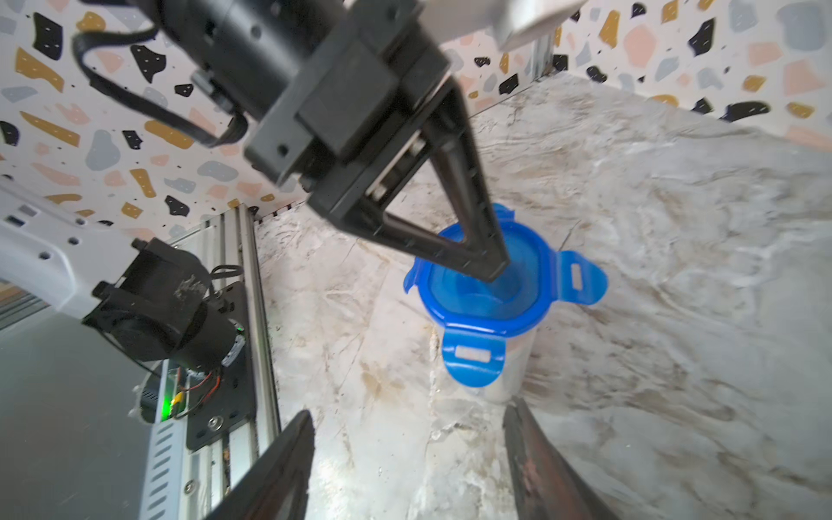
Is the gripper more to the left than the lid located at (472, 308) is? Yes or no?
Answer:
Yes.
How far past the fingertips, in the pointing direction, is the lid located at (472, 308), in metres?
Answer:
0.077 m.
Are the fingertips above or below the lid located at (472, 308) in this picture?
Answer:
Below.
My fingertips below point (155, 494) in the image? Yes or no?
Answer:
No.
